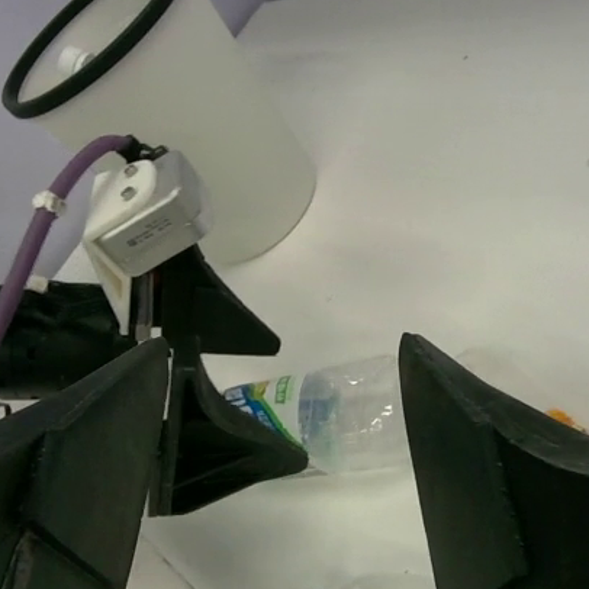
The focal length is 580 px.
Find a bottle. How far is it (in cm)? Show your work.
Position in the image: (340, 412)
Opposite edges: (309, 373), (324, 472)
Size in the image = √((324 − 309)² + (472 − 373)²) = 100 px
Real size ≈ 6.6 cm
Depth = focal length × real size / size in the image = 580 × 6.6 / 100 = 38.3 cm
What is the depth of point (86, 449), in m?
0.095
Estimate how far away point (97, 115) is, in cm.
42.6
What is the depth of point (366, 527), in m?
0.370
